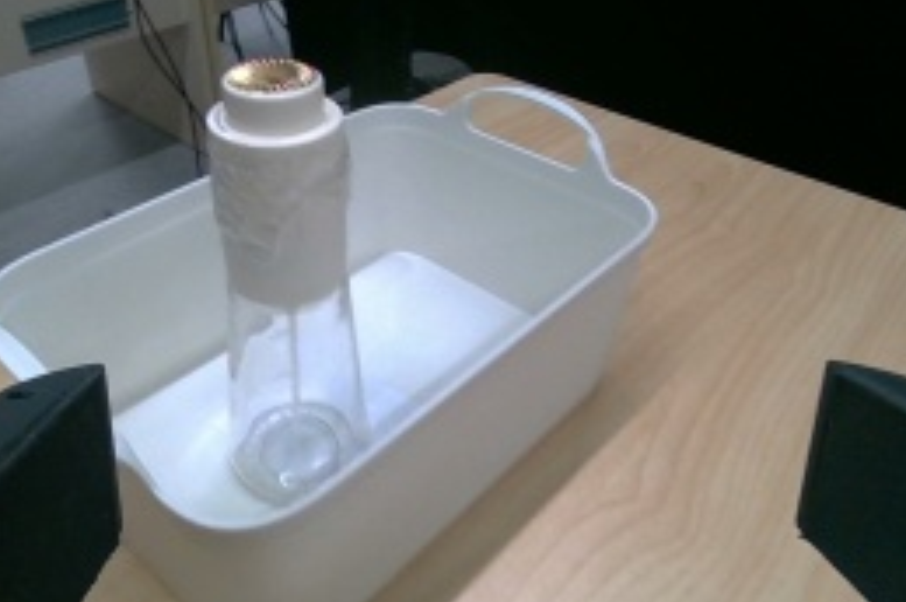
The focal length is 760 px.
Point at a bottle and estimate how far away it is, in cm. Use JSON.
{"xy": [278, 145], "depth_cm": 22.8}
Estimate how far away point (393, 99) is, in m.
1.628
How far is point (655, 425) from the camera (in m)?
0.369
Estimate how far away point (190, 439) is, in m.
0.359
